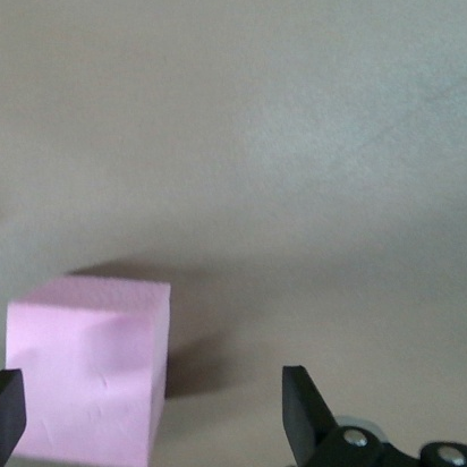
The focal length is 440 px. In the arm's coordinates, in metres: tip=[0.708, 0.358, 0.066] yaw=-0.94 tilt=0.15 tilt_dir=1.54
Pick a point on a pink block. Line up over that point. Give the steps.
Pink block: at (86, 337)
Where the gripper would land: (165, 349)
Offset right in the picture ~ -0.030 m
Offset up in the picture ~ 0.010 m
Picture right, in the arm's axes = (cos(yaw), sin(yaw)) = (cos(-0.94), sin(-0.94)) = (0.590, -0.808)
Picture up, in the arm's axes = (-sin(yaw), cos(yaw)) = (0.808, 0.590)
Move = offset right * picture right + offset up * picture up = -0.030 * (0.590, -0.808) + 0.010 * (0.808, 0.590) = (-0.010, 0.030) m
Target = tip + move = (0.708, 0.358) + (-0.010, 0.030) = (0.698, 0.388) m
Distance to move = sqrt((-0.010)**2 + 0.030**2) = 0.032 m
Lined up before the move (within 0.02 m)? 0.032 >= 0.02, so no
